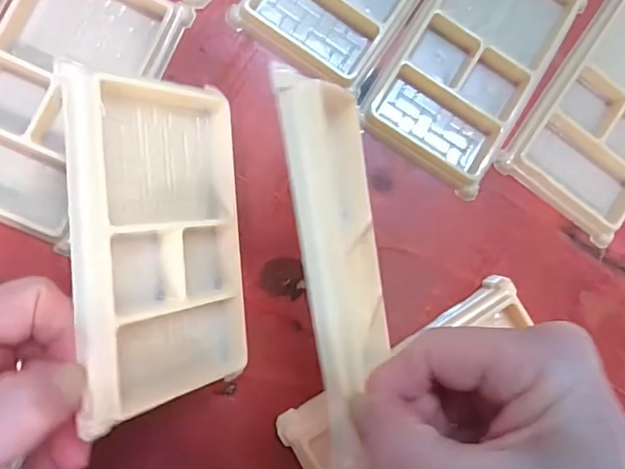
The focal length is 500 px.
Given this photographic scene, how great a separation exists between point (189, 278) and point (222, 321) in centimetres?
2.5

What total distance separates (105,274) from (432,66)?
19.7 centimetres

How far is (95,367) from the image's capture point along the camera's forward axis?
183 mm

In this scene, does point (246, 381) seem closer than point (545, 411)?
No

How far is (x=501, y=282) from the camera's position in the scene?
25.6 centimetres

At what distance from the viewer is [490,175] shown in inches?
10.64

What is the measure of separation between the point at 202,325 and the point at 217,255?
1.30 inches

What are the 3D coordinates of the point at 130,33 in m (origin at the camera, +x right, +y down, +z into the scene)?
(-0.094, -0.105, 0.257)

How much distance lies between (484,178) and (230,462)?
19.9cm

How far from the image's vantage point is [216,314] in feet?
0.760

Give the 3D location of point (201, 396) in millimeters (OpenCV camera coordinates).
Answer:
(-55, 80, 253)

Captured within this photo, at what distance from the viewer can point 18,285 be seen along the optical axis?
0.175 metres

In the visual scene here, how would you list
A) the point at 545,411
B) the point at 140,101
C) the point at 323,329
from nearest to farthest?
the point at 545,411 → the point at 323,329 → the point at 140,101

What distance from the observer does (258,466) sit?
0.843 ft

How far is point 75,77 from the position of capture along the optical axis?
0.590ft

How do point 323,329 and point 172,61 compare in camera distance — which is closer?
point 323,329

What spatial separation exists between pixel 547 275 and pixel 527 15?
0.148 metres

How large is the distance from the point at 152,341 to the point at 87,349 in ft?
0.105

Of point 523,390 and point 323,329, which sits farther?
point 323,329

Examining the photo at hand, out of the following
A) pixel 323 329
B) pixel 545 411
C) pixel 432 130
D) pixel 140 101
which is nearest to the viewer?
pixel 545 411

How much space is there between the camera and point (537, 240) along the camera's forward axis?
0.905 feet

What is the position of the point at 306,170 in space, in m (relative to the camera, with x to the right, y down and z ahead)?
(-0.002, -0.021, 0.158)

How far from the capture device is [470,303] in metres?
0.258
